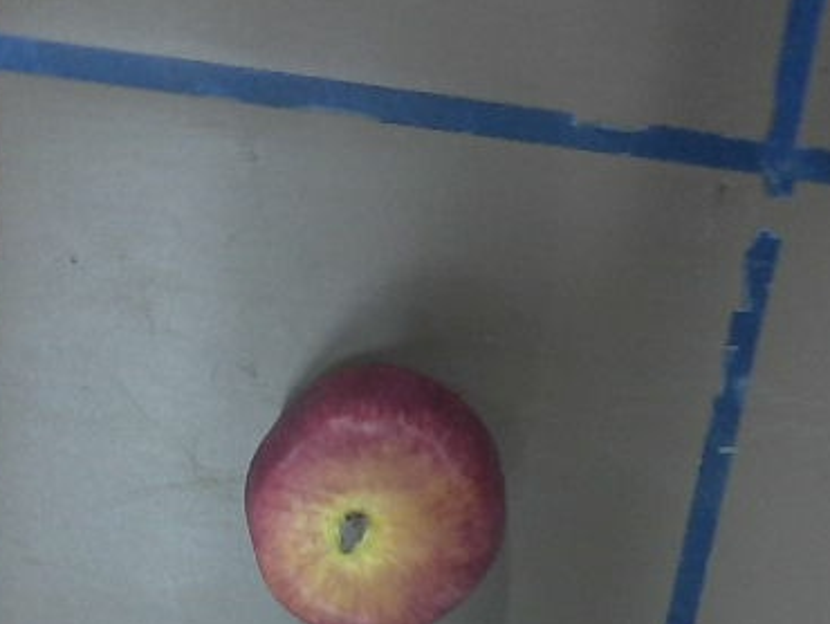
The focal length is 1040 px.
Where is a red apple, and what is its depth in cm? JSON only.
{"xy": [375, 479], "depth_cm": 27.5}
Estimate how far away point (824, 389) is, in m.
0.33
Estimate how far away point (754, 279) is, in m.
0.32
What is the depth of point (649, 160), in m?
0.31
